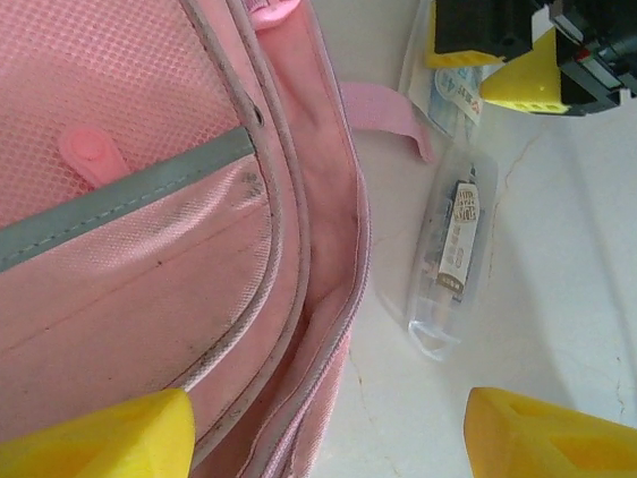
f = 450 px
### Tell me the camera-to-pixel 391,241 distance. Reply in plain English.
Roughly 27.3 cm from the viewpoint.

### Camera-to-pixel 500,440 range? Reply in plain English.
Depth: 7.6 cm.

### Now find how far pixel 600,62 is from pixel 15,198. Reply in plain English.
About 26.3 cm.

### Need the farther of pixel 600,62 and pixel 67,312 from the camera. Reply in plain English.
It would be pixel 600,62.

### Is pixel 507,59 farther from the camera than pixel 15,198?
yes

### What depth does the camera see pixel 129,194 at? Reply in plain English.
Estimated at 13.0 cm.

